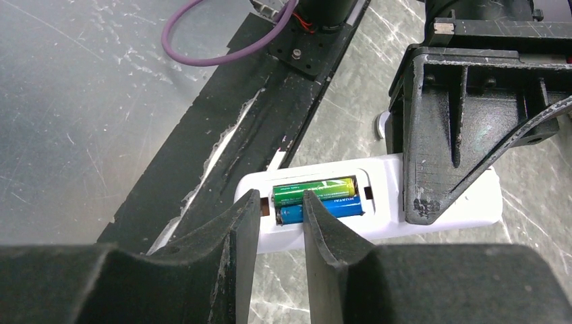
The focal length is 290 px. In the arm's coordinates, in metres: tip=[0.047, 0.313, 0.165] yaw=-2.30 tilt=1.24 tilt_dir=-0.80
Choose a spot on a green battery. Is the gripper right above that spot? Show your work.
Green battery: pixel (336, 188)
Spot straight below the gripper: (278, 199)
Offset right in the image ≈ 0.029 m
Offset up in the image ≈ 0.005 m
Image right, in the arm's axes = (cos(yaw), sin(yaw)) = (cos(-2.30), sin(-2.30)) = (-0.666, -0.746)
Image up, in the arm's axes = (-sin(yaw), cos(yaw)) = (0.746, -0.666)
Move = offset right * image right + offset up * image up = 0.029 * (-0.666, -0.746) + 0.005 * (0.746, -0.666) = (-0.016, -0.025) m
Goal = tip + move = (0.047, 0.313) + (-0.016, -0.025) = (0.031, 0.288) m
Distance to move = sqrt((-0.016)^2 + (-0.025)^2) = 0.030 m
Lined up (within 0.02 m)? 0.030 >= 0.02, so no
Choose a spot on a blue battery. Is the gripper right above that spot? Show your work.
Blue battery: pixel (342, 207)
Spot straight below the gripper: (278, 199)
Offset right in the image ≈ 0.032 m
Offset up in the image ≈ -0.005 m
Image right, in the arm's axes = (cos(yaw), sin(yaw)) = (cos(-2.30), sin(-2.30)) = (-0.666, -0.746)
Image up, in the arm's axes = (-sin(yaw), cos(yaw)) = (0.746, -0.666)
Move = offset right * image right + offset up * image up = 0.032 * (-0.666, -0.746) + (-0.005) * (0.746, -0.666) = (-0.025, -0.021) m
Goal = tip + move = (0.047, 0.313) + (-0.025, -0.021) = (0.022, 0.292) m
Distance to move = sqrt((-0.025)^2 + (-0.021)^2) = 0.033 m
Lined up (within 0.02 m)? 0.033 >= 0.02, so no
